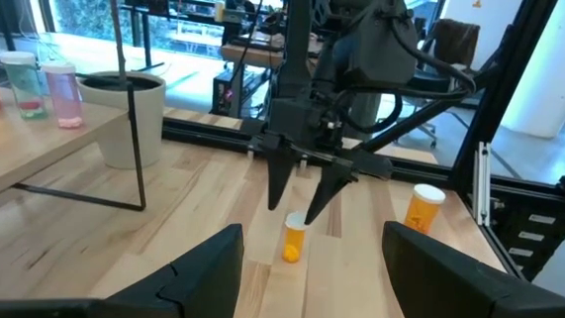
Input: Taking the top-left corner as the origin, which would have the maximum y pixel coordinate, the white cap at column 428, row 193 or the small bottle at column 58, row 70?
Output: The white cap.
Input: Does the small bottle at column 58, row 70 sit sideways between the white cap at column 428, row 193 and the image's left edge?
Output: Yes.
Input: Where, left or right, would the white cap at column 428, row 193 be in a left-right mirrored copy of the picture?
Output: Left.
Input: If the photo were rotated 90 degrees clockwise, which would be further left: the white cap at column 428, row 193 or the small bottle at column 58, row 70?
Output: The white cap.
